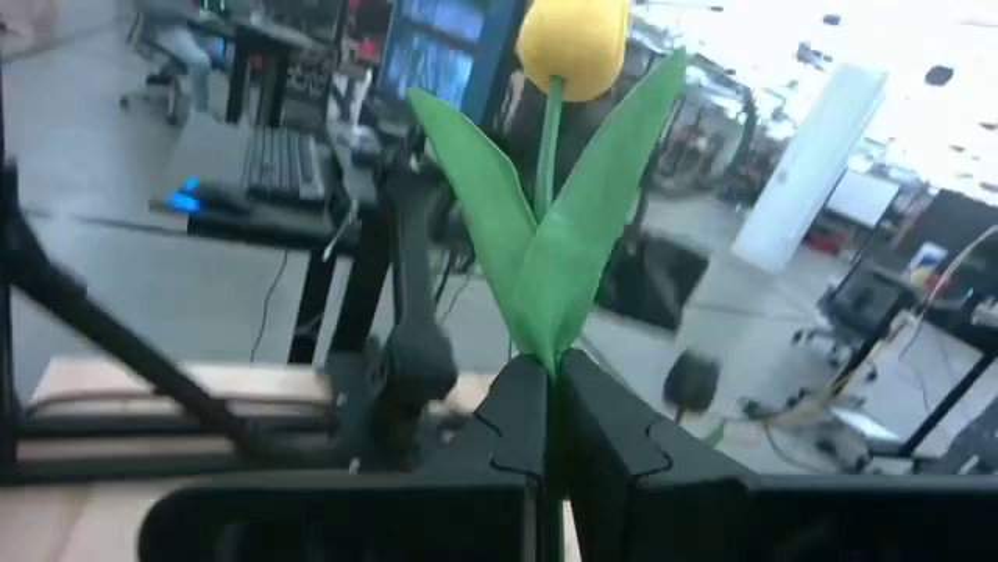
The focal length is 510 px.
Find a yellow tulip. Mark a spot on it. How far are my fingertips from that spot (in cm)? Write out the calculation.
Where the fingertips would meet: at (549, 369), depth ≈ 10.9 cm
Yellow tulip: at (573, 30), depth ≈ 13.7 cm
Forward = object depth - fingertip depth = 13.7 - 10.9 = 2.8 cm
Right of the fingertips ≈ 0.9 cm
Down from the fingertips ≈ -8.7 cm
Distance = √(forward² + right² + down²) = √(2.8² + 0.9² + (-8.7)²) = 9.2 cm
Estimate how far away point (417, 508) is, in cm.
3.6
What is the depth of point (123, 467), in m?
0.47
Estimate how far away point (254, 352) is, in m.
1.94
